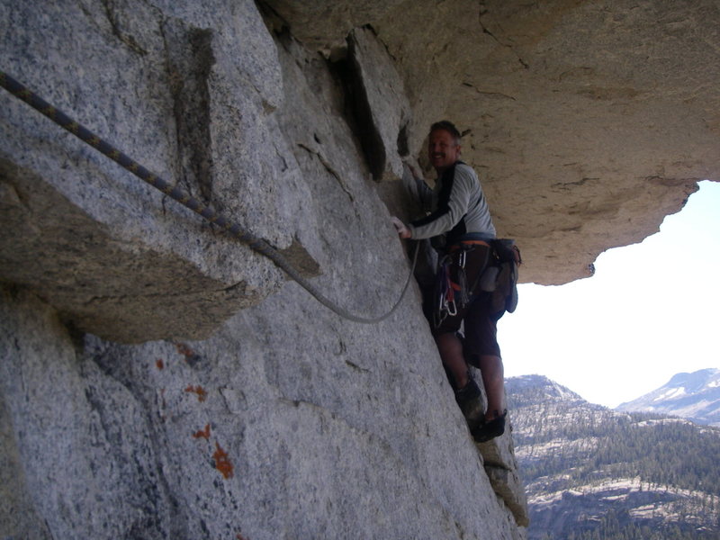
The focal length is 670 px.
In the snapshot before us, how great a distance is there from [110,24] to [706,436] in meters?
44.7

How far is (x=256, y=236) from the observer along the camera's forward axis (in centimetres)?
215

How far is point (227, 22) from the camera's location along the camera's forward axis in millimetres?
2332

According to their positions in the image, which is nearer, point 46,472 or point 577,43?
point 46,472

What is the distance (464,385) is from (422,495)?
1264mm

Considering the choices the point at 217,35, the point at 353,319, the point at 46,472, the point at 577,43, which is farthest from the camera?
the point at 577,43

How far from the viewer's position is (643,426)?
150 feet

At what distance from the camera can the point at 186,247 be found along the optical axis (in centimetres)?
192

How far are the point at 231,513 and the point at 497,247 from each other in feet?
9.94

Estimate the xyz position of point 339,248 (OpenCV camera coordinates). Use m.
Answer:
(-0.11, -0.12, 3.76)

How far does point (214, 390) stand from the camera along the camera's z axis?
8.13ft

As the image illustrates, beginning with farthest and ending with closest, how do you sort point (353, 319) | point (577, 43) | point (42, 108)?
point (577, 43)
point (353, 319)
point (42, 108)

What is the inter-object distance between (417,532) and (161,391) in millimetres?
1776

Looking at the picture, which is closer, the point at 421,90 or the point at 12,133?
the point at 12,133

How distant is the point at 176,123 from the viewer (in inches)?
82.0

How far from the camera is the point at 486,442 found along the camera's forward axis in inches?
197

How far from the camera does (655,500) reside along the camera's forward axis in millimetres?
34844

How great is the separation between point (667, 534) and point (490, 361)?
30.7 meters

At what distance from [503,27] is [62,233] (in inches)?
154

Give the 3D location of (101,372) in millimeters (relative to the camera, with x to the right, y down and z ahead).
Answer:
(-828, 327, 2152)

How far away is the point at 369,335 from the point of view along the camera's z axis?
3779 mm

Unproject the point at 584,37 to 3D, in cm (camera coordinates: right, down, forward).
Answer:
(163, -169, 489)
